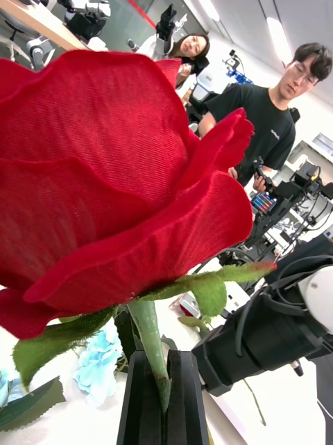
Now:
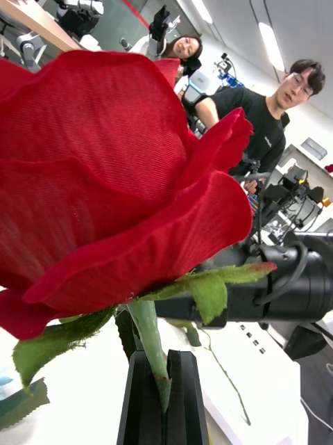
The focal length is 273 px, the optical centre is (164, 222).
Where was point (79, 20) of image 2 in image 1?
[86, 23]
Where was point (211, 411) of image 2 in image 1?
[224, 410]
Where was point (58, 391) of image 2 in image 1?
[73, 390]
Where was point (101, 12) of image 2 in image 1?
[108, 14]
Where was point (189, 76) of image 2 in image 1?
[196, 74]
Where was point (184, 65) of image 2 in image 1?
[191, 63]
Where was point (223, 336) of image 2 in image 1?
hidden
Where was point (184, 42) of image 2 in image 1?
[191, 41]
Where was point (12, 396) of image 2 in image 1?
[30, 394]
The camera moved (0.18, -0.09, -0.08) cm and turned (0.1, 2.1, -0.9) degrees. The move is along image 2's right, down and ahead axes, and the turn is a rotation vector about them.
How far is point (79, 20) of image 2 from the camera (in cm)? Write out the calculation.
Match in image 1: (86, 23)
Lens distortion: too large to triangulate
Estimated depth ≈ 277.2 cm
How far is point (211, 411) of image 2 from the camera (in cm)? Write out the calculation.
Match in image 1: (224, 410)
Lens distortion: small
Without the rotation = (224, 410) rotated by (-0.1, -2.1, 0.9) degrees = (211, 410)
Parallax in y = 410 − 411 = -1 px, too small to triangulate
Estimated depth ≈ 50.7 cm
